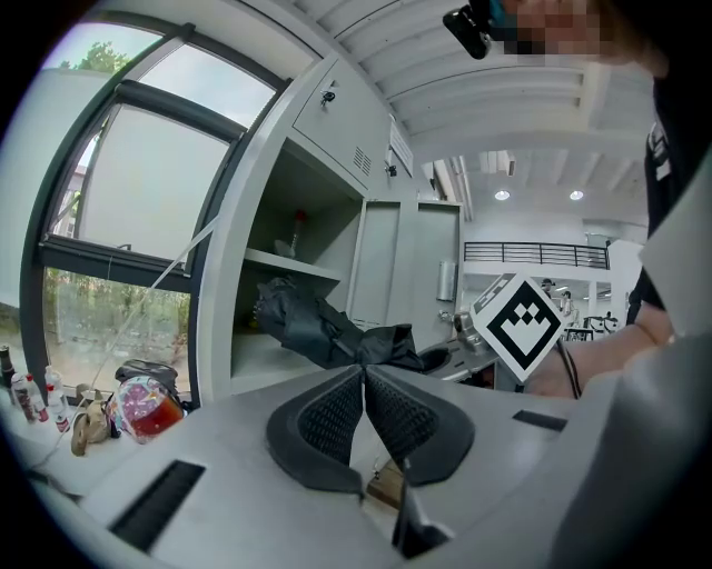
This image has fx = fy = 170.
Input: Distance from camera: which is greater, the spot at x=465, y=191 or the umbrella located at x=317, y=327?
Output: the spot at x=465, y=191
Input: So how far away from us is the spot at x=363, y=236 in this picture?
Output: approx. 424 millimeters
Input: If I'm looking through this camera, how far away is the spot at x=260, y=191?
Output: approx. 221 millimeters
Input: What's the range from the camera to the spot at x=365, y=159?
Output: approx. 414 millimeters
Input: Judging from the image, how far is the spot at x=363, y=236 from the umbrella located at x=317, y=327?
Output: approx. 307 millimeters
Input: Relative to the camera, is the spot at x=486, y=156 nearer than the spot at x=328, y=251?
Output: no
